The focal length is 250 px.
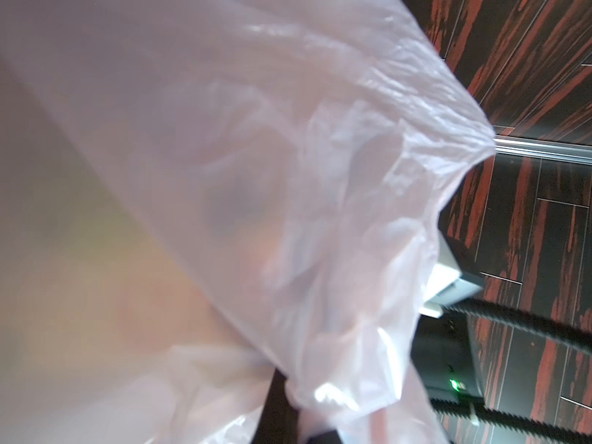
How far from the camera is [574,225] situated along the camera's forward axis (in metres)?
0.656

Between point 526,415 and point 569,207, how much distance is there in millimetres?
512

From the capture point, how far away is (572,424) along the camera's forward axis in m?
0.584

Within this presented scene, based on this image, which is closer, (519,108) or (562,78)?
(562,78)

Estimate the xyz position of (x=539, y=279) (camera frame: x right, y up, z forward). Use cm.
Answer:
(63.5, -13.9, 65.4)

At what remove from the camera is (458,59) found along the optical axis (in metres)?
0.522

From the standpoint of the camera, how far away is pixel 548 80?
20.01 inches

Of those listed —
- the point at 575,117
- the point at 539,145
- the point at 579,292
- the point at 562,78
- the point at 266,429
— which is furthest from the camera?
the point at 539,145

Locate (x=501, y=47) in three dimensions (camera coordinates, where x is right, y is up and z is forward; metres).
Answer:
(0.383, 0.304, 0.474)

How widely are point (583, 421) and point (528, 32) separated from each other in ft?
2.635

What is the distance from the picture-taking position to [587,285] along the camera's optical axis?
0.626m

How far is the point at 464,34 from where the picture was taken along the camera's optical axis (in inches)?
18.54

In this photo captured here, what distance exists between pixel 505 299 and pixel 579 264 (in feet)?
0.623

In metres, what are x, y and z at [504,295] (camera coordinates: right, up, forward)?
(0.555, -0.183, 0.668)

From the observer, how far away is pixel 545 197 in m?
0.686

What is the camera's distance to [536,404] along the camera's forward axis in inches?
23.95

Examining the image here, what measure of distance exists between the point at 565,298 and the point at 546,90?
0.476m

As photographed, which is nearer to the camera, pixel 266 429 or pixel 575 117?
pixel 266 429

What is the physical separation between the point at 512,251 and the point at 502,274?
0.066 m

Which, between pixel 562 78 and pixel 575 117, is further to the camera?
pixel 575 117

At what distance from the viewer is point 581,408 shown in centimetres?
58.5

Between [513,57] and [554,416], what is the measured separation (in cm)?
76.9

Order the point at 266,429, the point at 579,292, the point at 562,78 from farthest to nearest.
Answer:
the point at 579,292 → the point at 562,78 → the point at 266,429
